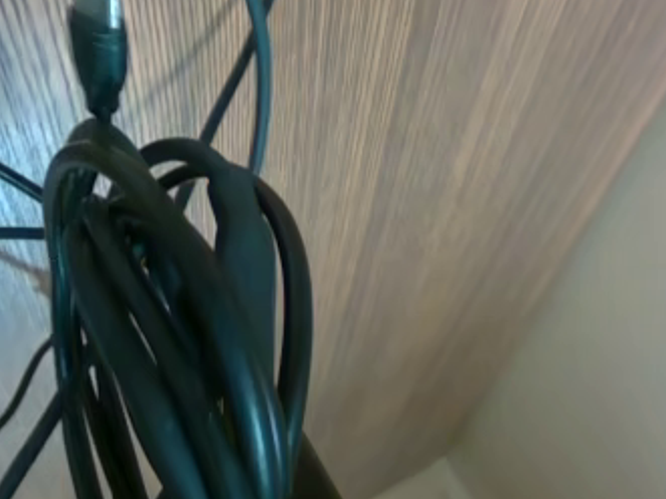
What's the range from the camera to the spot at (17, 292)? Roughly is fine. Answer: about 10 in
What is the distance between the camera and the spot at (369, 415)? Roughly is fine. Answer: about 24 in
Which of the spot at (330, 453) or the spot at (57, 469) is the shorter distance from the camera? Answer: the spot at (57, 469)
